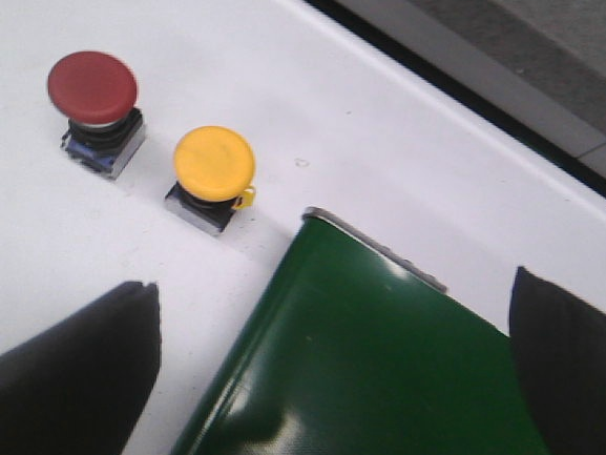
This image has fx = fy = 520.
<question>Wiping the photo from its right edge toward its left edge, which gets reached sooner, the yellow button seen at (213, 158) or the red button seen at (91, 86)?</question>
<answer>the yellow button</answer>
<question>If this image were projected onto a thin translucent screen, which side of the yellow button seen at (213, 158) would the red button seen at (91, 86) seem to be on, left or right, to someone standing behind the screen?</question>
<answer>right</answer>
